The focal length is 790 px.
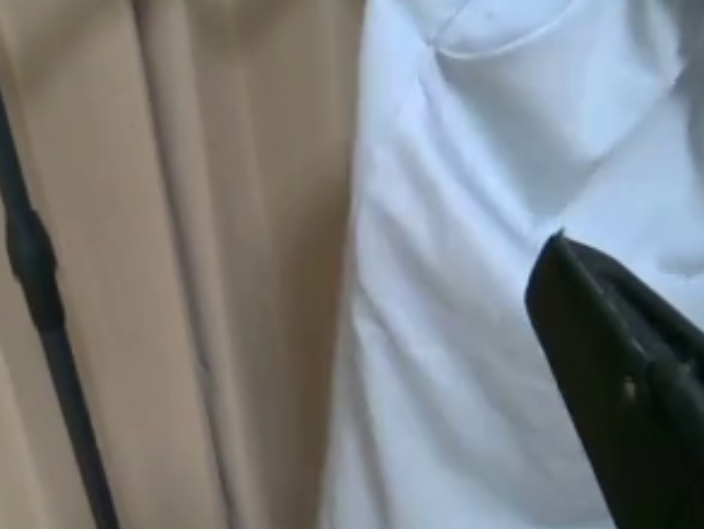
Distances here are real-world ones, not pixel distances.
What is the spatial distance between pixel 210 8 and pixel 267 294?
0.350 meters

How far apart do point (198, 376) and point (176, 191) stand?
0.237 m

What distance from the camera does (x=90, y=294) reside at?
34.03 inches

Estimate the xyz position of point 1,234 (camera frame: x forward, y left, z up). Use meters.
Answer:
(0.774, 0.363, 0.033)

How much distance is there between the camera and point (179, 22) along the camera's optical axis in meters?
0.721

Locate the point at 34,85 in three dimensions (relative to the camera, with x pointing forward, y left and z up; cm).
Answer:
(74.9, 31.4, 18.1)

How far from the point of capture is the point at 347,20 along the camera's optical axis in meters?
0.852

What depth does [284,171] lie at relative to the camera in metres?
0.906

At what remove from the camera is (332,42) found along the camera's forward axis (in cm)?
85.9

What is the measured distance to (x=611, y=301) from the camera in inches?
5.31

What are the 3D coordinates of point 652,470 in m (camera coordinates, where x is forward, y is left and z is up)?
(0.124, -0.043, -0.030)

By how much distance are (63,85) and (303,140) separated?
27.4 centimetres

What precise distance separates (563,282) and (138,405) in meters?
0.859

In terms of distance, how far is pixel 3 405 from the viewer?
830 mm

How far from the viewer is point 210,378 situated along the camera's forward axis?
90.7cm

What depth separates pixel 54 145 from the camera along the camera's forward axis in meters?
0.783

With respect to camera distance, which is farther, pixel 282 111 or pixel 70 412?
pixel 282 111

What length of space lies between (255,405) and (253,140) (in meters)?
0.334
